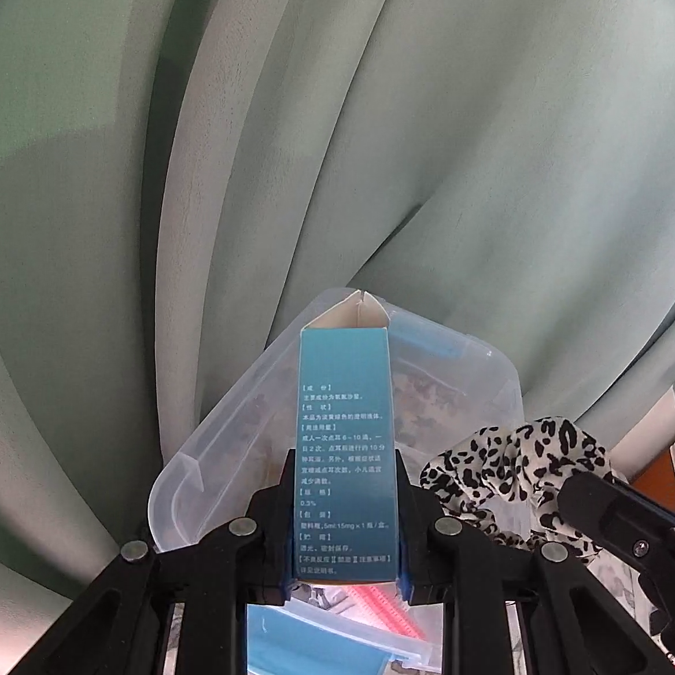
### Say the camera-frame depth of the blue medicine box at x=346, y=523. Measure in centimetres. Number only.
7.8

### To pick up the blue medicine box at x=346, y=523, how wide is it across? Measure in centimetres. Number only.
2.4

